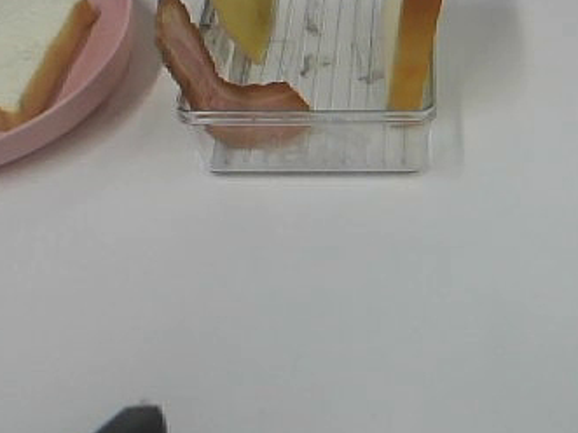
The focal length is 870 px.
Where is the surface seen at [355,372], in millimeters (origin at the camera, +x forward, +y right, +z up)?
(393, 30, -71)

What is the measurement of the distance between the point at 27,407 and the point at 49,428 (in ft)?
0.054

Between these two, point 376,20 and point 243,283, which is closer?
point 243,283

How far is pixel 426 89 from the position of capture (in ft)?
1.503

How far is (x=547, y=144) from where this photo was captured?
0.470 m

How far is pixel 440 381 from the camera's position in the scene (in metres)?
0.384

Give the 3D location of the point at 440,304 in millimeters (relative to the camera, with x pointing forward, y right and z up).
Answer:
(411, 72, -42)

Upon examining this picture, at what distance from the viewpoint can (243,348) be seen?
40.9 cm

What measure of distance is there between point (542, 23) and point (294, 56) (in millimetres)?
157

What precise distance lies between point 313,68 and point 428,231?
0.145 m

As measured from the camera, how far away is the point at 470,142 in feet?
1.567

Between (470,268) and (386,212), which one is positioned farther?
(386,212)

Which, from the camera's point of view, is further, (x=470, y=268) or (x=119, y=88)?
(x=119, y=88)

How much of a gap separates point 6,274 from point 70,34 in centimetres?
16.8

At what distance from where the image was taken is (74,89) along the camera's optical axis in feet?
1.751

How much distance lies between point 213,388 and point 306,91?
0.199 metres

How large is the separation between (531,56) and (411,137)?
119 millimetres

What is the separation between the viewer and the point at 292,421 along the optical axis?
38.2cm

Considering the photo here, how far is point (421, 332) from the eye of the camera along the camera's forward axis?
0.402 m

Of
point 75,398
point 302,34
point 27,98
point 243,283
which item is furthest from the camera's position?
point 302,34

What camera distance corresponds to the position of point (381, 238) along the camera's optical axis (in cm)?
44.1

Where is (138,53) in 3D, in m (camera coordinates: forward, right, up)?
(0.559, -0.092, 0.101)

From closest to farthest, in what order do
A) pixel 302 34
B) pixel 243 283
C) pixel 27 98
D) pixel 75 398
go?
pixel 75 398
pixel 243 283
pixel 27 98
pixel 302 34
